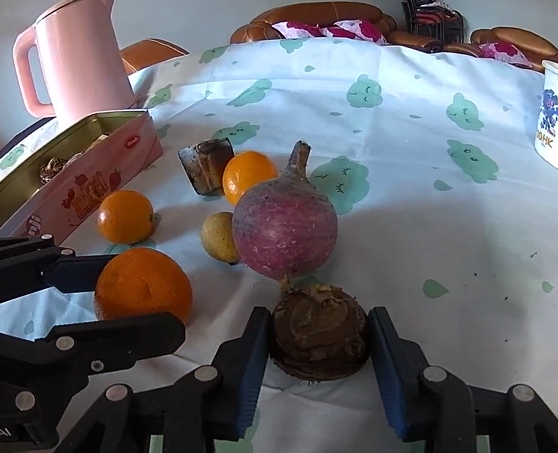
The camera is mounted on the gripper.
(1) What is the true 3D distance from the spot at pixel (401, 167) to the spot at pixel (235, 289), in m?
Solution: about 0.149 m
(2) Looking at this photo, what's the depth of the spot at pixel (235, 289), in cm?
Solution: about 15.2 cm
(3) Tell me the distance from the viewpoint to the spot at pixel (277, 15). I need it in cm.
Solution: about 230.0 cm
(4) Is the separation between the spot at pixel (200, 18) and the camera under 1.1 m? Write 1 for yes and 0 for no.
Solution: 0
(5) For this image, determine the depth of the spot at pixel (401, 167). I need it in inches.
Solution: about 8.4 in
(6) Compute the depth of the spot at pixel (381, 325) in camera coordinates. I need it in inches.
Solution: about 3.8 in
